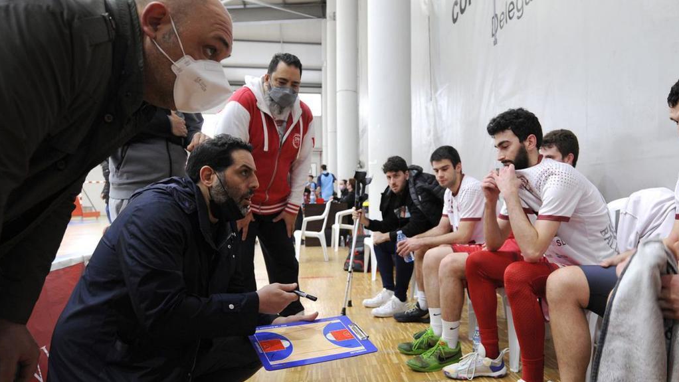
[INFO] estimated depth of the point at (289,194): 8.9 ft.
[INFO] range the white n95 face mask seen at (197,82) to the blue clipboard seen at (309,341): 3.0 ft.
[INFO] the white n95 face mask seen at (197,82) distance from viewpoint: 3.6 ft.
